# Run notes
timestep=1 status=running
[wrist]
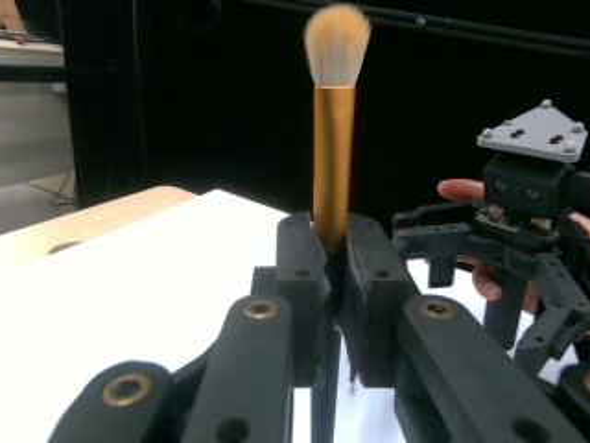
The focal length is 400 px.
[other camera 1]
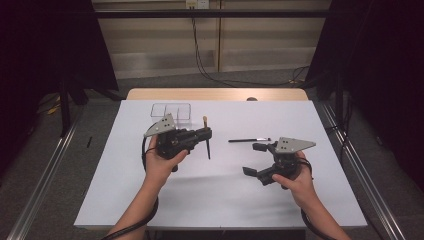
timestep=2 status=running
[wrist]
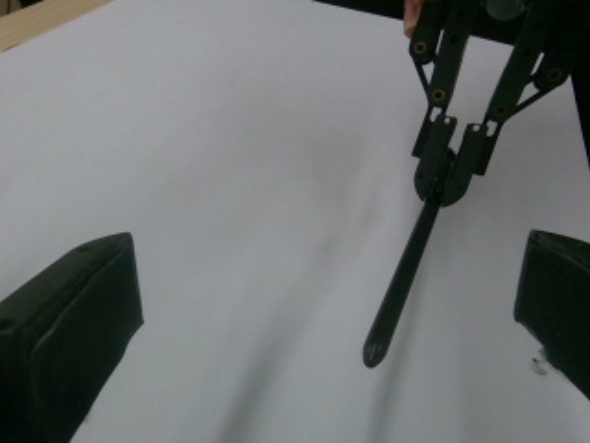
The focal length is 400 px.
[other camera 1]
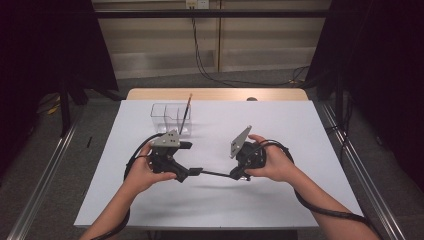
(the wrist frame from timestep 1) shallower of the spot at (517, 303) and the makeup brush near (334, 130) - the makeup brush near (334, 130)
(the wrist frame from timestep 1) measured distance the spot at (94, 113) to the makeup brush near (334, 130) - 136 cm
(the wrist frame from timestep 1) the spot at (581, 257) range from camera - 23 cm
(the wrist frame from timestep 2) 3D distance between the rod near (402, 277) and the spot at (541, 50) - 11 cm
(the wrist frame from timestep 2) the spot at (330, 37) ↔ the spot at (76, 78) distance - 26 cm
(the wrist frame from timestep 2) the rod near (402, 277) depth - 15 cm
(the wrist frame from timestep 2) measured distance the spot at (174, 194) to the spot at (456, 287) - 18 cm
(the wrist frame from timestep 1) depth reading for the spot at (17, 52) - 129 cm
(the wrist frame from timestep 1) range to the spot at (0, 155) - 141 cm
